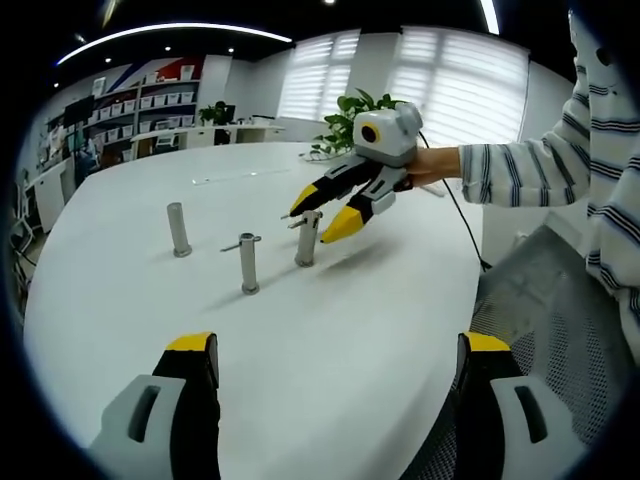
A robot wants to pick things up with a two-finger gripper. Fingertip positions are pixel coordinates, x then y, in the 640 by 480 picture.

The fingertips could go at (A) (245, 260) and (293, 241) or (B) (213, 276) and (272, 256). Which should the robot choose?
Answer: B

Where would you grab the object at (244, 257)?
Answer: [[233, 250], [263, 281]]

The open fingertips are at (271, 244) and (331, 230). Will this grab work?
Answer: Yes

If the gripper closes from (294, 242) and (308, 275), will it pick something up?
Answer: No

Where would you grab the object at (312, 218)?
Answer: [[294, 232], [318, 243]]

